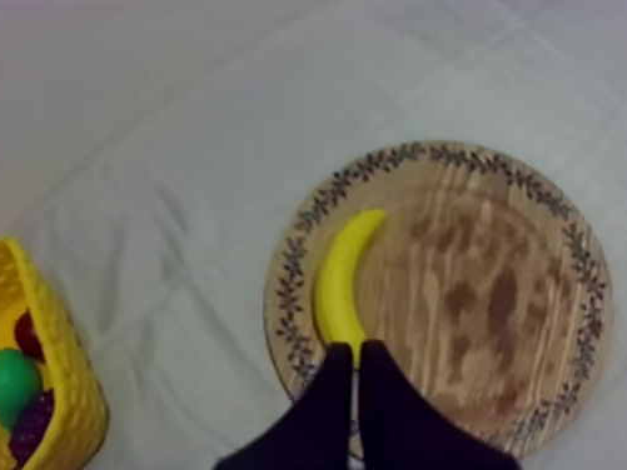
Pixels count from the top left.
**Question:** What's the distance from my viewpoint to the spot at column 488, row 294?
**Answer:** Maybe 425 millimeters.

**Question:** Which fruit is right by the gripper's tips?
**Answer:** Banana

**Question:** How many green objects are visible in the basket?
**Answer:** Just one

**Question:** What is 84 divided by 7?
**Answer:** 84 divided by 7 is 12.

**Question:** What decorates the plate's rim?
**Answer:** A dark, leafy-looking pattern runs around the rim.

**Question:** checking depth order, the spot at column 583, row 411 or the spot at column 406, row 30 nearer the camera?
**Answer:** The spot at column 583, row 411 sits closer.

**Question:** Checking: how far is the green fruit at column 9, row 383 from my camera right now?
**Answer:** About 410 millimeters from the camera.

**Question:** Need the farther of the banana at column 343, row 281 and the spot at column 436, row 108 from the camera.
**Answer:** The spot at column 436, row 108 sits farther back.

